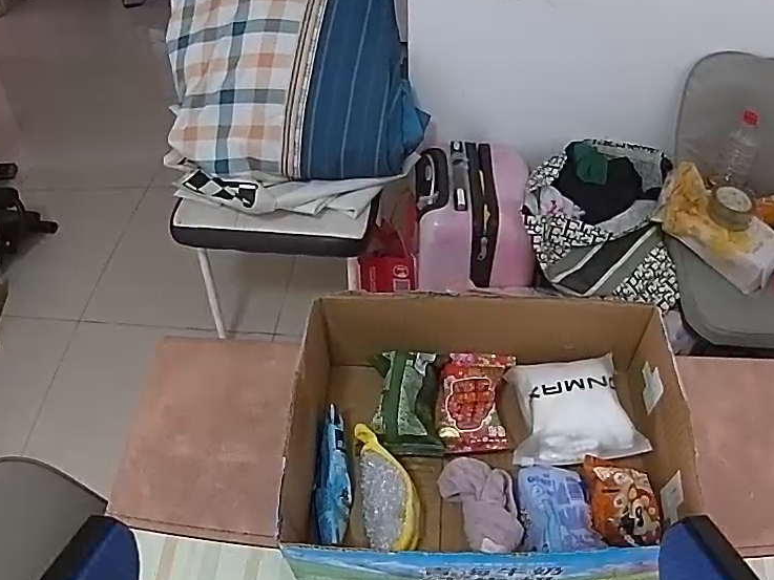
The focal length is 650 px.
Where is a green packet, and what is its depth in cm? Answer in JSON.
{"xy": [404, 426], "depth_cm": 59.1}
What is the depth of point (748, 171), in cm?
119.0
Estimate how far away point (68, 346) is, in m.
1.618
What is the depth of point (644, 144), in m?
1.315
